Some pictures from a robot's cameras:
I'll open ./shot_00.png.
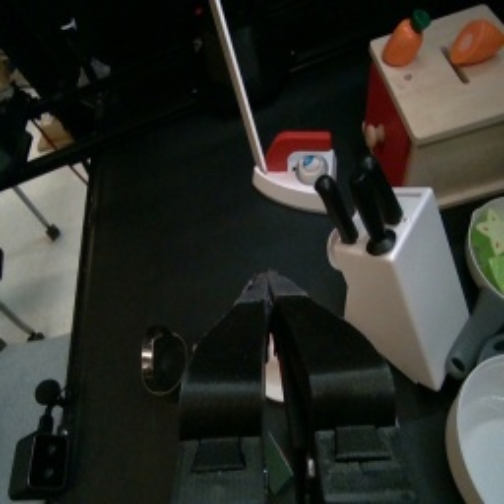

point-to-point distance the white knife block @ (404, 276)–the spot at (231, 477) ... 23.7 cm.
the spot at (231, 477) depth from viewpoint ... 6.7 cm.
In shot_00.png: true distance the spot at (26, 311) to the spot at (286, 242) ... 134.2 cm.
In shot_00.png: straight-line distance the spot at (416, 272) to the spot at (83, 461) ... 39.2 cm.
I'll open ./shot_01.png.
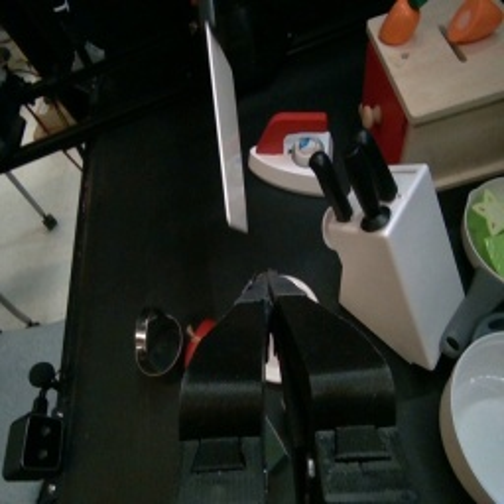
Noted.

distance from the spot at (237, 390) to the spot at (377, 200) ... 21.6 cm.
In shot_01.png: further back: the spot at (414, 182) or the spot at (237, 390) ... The spot at (414, 182).
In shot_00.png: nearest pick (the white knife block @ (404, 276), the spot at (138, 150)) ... The white knife block @ (404, 276).
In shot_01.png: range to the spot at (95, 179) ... 57.2 cm.
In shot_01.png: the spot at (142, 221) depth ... 49.7 cm.
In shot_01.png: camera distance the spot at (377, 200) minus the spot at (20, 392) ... -24.1 cm.
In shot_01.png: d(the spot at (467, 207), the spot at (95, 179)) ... 58.9 cm.
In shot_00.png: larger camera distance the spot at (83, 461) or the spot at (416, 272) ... The spot at (83, 461).
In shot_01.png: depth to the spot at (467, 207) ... 36.3 cm.
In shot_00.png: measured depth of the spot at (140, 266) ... 47.7 cm.
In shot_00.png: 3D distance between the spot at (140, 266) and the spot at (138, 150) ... 22.7 cm.
